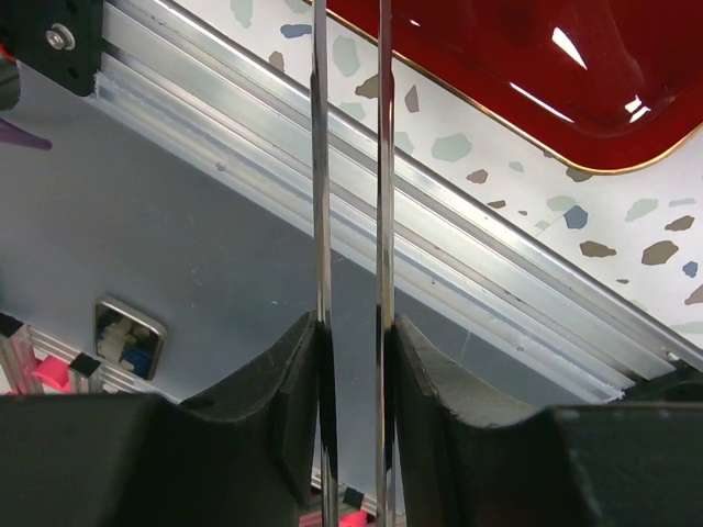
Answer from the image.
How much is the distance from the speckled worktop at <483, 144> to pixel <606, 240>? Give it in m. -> Roughly 0.090 m
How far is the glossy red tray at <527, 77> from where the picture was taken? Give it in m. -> Roughly 0.189 m
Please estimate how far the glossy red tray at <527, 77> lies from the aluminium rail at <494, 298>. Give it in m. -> Roughly 0.146 m
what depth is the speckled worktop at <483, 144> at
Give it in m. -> Roughly 0.219 m
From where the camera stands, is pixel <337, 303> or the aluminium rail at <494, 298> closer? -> The aluminium rail at <494, 298>
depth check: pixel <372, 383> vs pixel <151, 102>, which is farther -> Pixel <372, 383>
